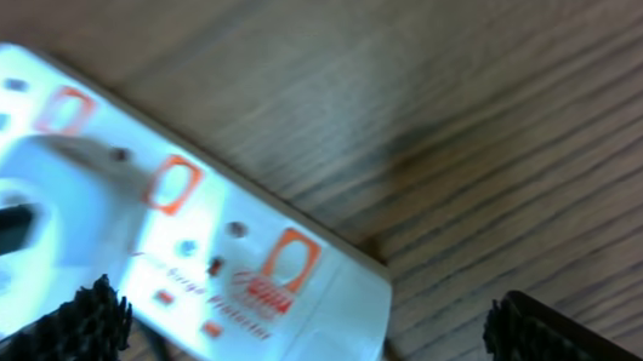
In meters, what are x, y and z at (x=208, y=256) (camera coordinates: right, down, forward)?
(-0.043, 0.028, 0.149)

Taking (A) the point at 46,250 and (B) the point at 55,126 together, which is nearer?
(A) the point at 46,250

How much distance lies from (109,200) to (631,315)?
19.9 cm

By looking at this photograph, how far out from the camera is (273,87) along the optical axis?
16.5 centimetres

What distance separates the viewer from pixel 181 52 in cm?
16.9

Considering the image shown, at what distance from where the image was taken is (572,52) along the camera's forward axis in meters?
0.149

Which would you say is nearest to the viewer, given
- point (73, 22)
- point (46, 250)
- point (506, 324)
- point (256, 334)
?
point (506, 324)

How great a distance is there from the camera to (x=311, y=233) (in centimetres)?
15.1

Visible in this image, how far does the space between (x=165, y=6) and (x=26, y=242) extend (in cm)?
10.9

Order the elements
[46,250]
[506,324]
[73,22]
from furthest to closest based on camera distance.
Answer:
[73,22]
[46,250]
[506,324]

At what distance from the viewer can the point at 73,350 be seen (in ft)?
0.239

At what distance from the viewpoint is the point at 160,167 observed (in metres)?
0.153

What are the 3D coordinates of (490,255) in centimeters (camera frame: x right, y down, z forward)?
(6.8, 3.0, 16.0)

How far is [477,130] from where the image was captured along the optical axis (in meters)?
0.156

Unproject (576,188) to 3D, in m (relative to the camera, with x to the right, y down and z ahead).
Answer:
(0.099, 0.003, 0.153)

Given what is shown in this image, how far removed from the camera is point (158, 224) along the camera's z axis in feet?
0.489

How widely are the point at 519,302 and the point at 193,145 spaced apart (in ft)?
0.451

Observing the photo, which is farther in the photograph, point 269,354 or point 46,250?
point 269,354

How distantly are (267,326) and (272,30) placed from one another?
118 millimetres

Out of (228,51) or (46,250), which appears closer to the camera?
(46,250)

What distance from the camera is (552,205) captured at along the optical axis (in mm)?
155

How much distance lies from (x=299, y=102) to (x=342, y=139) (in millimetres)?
24
